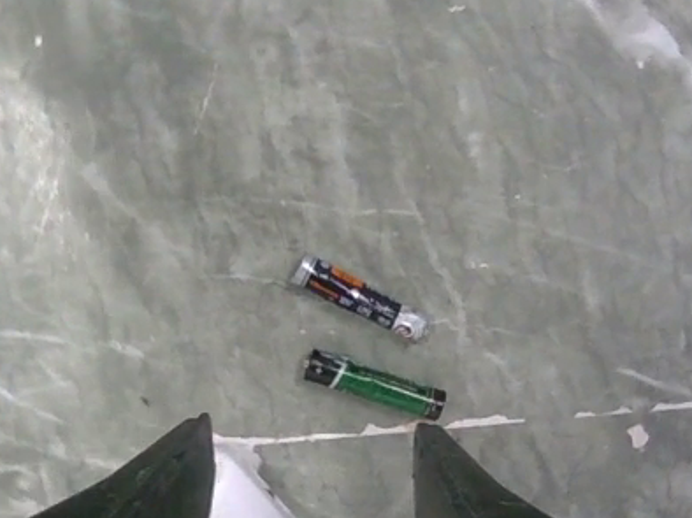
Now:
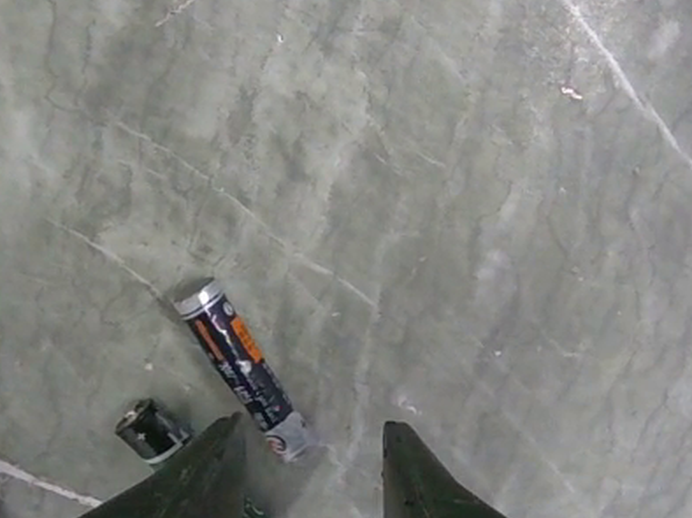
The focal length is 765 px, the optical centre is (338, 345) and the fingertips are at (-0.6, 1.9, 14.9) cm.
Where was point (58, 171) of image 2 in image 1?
[189, 246]
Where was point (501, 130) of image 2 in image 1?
[427, 59]
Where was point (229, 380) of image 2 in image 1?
[351, 308]
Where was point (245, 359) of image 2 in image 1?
[352, 288]
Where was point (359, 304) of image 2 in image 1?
[406, 219]
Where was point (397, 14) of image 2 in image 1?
[321, 37]
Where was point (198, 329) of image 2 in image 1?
[314, 287]
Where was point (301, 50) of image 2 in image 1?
[279, 93]
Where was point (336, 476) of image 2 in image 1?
[461, 338]
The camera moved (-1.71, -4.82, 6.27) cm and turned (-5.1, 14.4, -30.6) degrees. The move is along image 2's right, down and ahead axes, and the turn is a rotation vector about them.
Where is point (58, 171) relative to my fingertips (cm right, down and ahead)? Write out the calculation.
Match in image 1: (189, 246)
Lens distortion: small
Corrected for the turn = (189, 246) rotated by (5.1, -14.4, 30.6) degrees = (79, 47)
Parallax in y = 47 - 171 = -124 px
Pixels from centre = 47 - 345 = -298 px
Depth = (focal length * move down - pixels from centre * move ahead) / parallax = (765 * (-4.82) - (-298) * 6.27) / (-124) = (-3687.3 - (-1868.46)) / (-124) = -1818.84 / (-124) = 14.7 cm
Right of the camera = (x - centre x) * depth / focal length = (58 - 338) * 14.7 / 765 = -5.4 cm
Down from the camera = (y - centre y) * depth / focal length = (171 - 345) * 14.7 / 765 = -3.3 cm
From the fingertips = (right, down, depth) - fingertips = (-5.4, -3.3, 14.7) - (-0.6, 1.9, 14.9) = (-4.8, -5.2, -0.2) cm
Between the fingers? no
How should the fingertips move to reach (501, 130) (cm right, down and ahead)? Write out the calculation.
Match in image 1: (427, 59)
Lens distortion: small
Corrected for the turn = (427, 59) rotated by (5.1, -14.4, 30.6) degrees = (396, 26)
Parallax in x = 396 - 501 = -105 px
Pixels from centre = 396 - 338 = 58 px
Depth = (focal length * move right - pixels from centre * move ahead) / parallax = (765 * (-1.71) - 58 * 6.27) / (-105) = (-1308.15 - 363.66) / (-105) = -1671.81 / (-105) = 15.9 cm
Right of the camera = (x - centre x) * depth / focal length = (501 - 338) * 15.9 / 765 = 3.4 cm
Down from the camera = (y - centre y) * depth / focal length = (130 - 345) * 15.9 / 765 = -4.5 cm
From the fingertips = (right, down, depth) - fingertips = (3.4, -4.5, 15.9) - (-0.6, 1.9, 14.9) = (4.0, -6.4, 1.0) cm
Between the fingers? no
